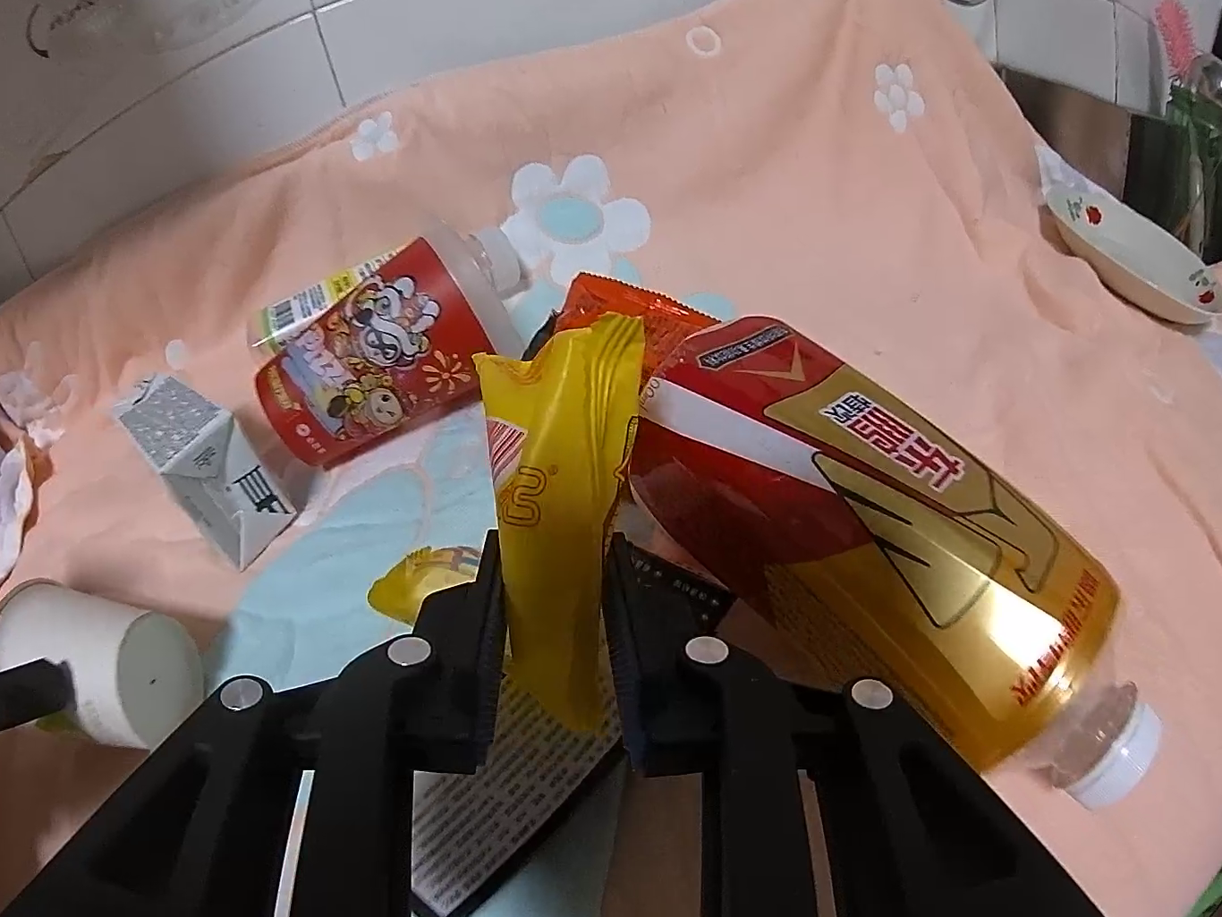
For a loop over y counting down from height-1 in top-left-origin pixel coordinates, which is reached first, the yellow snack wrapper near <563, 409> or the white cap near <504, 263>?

the yellow snack wrapper

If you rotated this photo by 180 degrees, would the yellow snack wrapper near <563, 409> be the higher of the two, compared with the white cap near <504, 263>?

yes

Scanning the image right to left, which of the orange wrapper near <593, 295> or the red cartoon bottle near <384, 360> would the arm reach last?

the red cartoon bottle

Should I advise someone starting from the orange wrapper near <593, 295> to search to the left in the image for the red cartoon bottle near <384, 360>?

yes

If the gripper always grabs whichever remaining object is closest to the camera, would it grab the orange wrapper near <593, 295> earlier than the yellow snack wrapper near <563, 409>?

no

